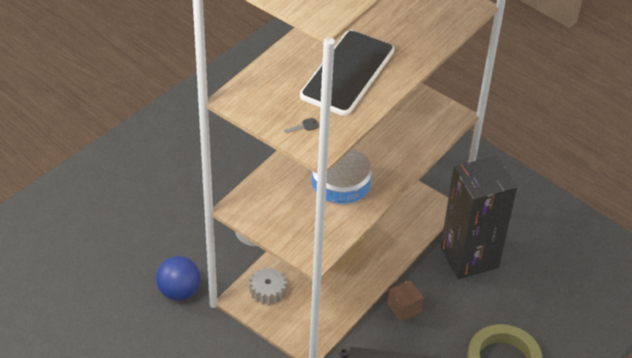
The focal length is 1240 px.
I want to know how far the ball at (178,278) is from the can at (347,179). Reply in plain English.
The estimated distance from the can at (347,179) to the ball at (178,278) is 0.3 metres.

Is the separation between point (579,192) and the camera under 5 metres? (Y/N)
Y

What's the camera's distance to the can at (347,179)? Reply in plain English.
The range from the camera to the can at (347,179) is 1.7 metres.

Depth estimate for the gear at (267,286), please. Reply in plain English.
The gear at (267,286) sits 1.9 metres from the camera.

How far away from the viewer does point (354,309) sit? Reply in plain English.
Along the camera's viewing axis, point (354,309) is 1.9 metres out.

